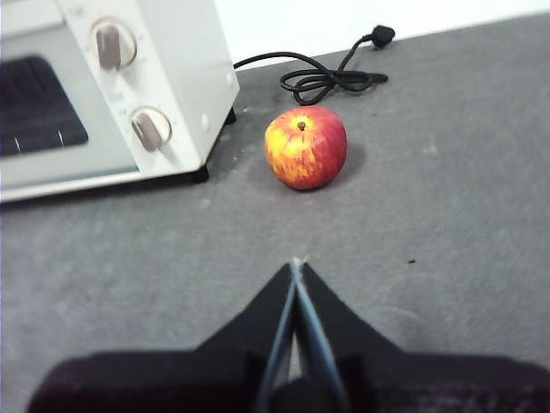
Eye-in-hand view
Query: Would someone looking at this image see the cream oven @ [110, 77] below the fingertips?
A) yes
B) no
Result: B
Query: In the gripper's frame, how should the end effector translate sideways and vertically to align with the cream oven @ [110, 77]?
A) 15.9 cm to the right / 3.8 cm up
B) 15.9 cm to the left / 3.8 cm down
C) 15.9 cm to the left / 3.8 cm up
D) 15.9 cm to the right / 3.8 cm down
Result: C
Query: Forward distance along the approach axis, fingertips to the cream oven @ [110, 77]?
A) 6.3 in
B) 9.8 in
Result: B
